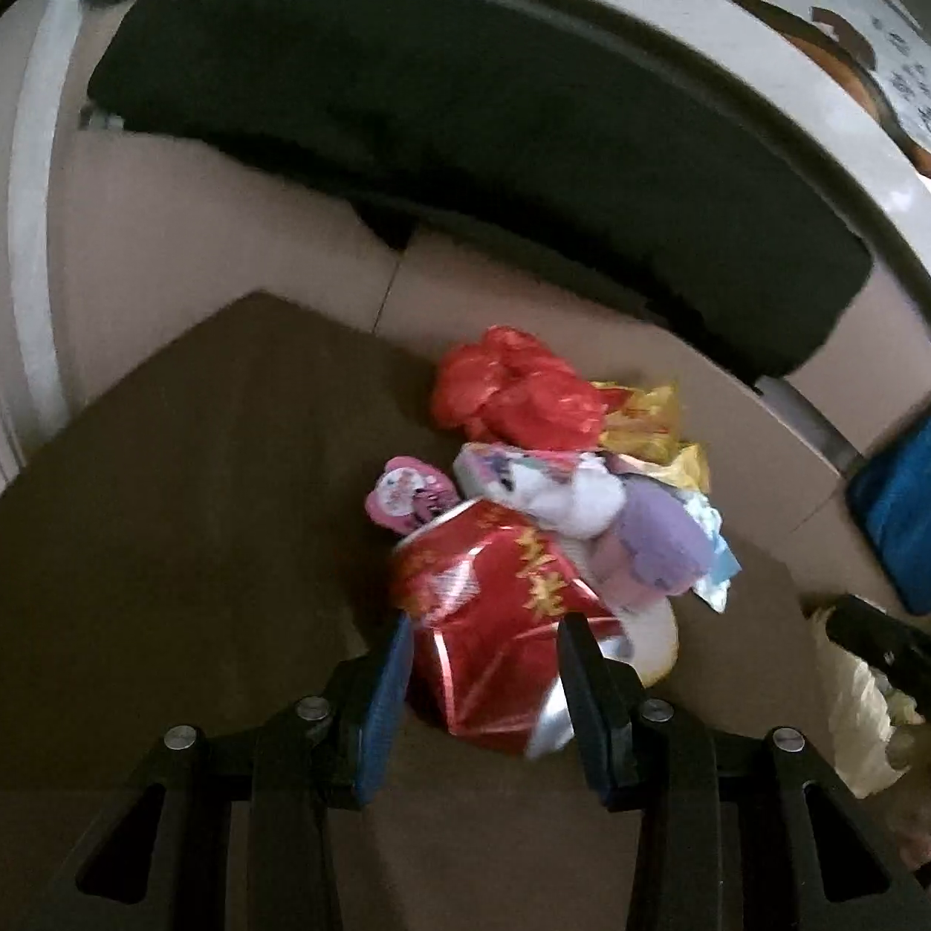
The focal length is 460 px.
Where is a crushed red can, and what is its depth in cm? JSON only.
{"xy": [487, 585], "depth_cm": 16.6}
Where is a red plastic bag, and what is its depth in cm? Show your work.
Position in the image: (503, 387)
Edges: (436, 376), (604, 399)
Size in pixels = sqrt((604 - 436)^2 + (399 - 376)^2) = 170 px
Real size: about 10.3 cm
Distance = focal length * real size / size in pixels = 460 * 10.3 / 170 = 27.9 cm
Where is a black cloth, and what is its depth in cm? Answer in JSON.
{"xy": [565, 142], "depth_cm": 20.5}
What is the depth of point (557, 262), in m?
0.266
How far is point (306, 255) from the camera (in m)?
0.304
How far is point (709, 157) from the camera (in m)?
0.194
